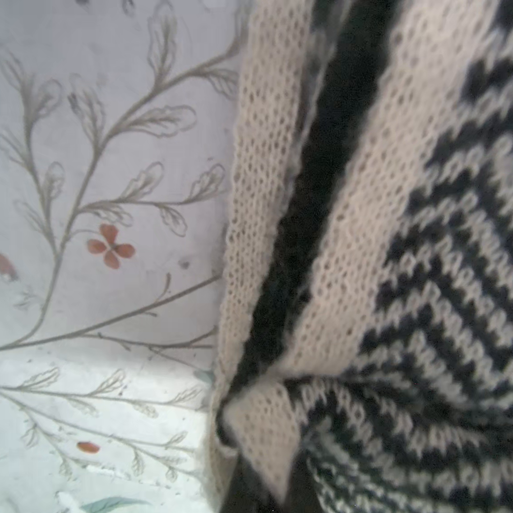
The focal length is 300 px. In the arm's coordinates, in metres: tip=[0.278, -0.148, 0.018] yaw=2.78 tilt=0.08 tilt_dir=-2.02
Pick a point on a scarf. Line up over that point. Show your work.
Scarf: at (474, 280)
Going straight down, the gripper lands at: (279, 405)
Error right in the image ≈ 0.048 m
Error up in the image ≈ 0.052 m
Image right, in the arm's axes = (cos(yaw), sin(yaw)) = (cos(2.78), sin(2.78)) = (-0.935, 0.354)
Image up, in the arm's axes = (-sin(yaw), cos(yaw)) = (-0.354, -0.935)
Move = error right · image right + error up · image up = 0.048 · (-0.935, 0.354) + 0.052 · (-0.354, -0.935) = (-0.063, -0.032) m
Goal = tip + move = (0.278, -0.148) + (-0.063, -0.032) = (0.215, -0.180) m
Length of the move = √((-0.063)² + (-0.032)²) = 0.071 m
Already lined up (within 0.02 m)? 0.071 ≥ 0.02, so no
